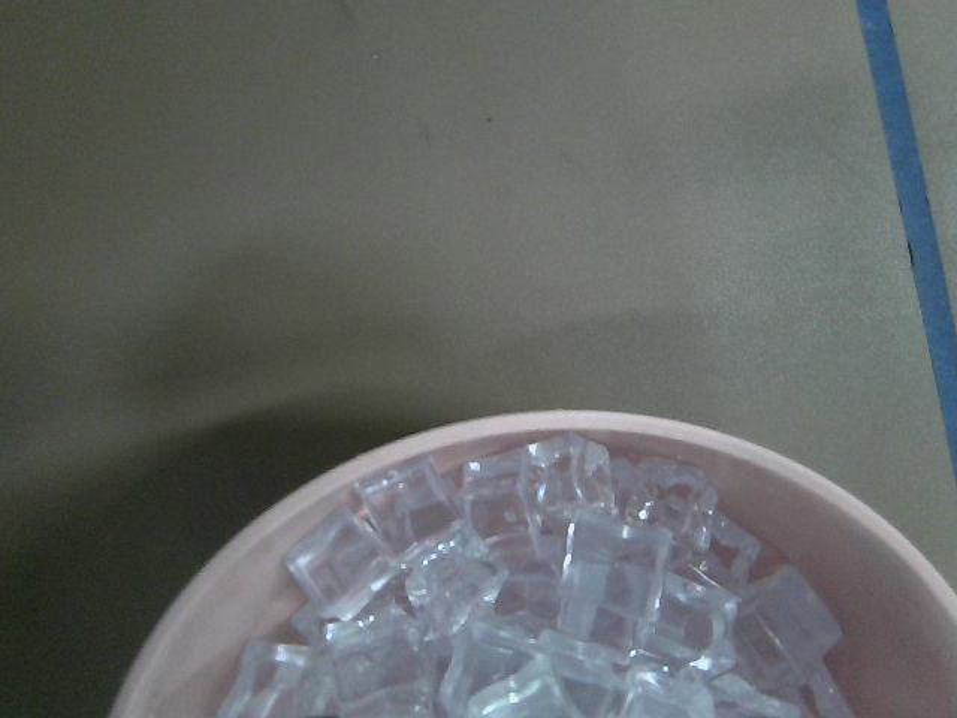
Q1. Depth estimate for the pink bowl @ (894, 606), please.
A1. 15.8 cm

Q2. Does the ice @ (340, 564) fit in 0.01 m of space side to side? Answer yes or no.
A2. no

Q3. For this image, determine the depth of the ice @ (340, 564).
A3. 18.9 cm

